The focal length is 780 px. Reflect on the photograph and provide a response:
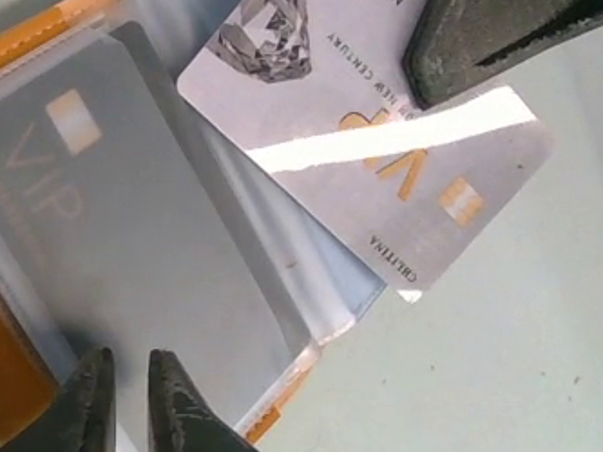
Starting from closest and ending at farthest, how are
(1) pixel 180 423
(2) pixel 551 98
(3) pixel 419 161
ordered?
1. (1) pixel 180 423
2. (3) pixel 419 161
3. (2) pixel 551 98

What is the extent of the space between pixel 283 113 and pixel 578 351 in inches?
7.36

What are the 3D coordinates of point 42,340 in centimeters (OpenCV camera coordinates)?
(-4.8, 2.1, 13.9)

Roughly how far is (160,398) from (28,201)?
0.167 feet

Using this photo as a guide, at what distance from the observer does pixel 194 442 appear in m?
0.095

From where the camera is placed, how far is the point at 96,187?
5.95 inches

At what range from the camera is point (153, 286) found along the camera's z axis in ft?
0.518

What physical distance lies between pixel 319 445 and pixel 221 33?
0.346 ft

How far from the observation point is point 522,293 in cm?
28.9

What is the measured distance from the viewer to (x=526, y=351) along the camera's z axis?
11.24 inches

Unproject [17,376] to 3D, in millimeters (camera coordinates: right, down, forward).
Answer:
(-52, 28, 135)

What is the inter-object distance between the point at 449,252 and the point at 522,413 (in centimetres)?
10.1

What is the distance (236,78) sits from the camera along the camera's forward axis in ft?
0.563

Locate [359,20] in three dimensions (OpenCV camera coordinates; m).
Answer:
(0.012, -0.045, 0.181)

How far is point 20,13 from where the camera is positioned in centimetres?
15.4

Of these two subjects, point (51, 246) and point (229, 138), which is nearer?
point (51, 246)

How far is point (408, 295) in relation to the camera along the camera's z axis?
201mm

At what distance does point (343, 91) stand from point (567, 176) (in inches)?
6.69

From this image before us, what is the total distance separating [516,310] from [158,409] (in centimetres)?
19.9

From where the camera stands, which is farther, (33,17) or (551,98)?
(551,98)

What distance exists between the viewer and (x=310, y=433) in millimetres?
201

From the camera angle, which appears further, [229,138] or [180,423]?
[229,138]

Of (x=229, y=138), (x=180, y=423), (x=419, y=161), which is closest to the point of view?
(x=180, y=423)
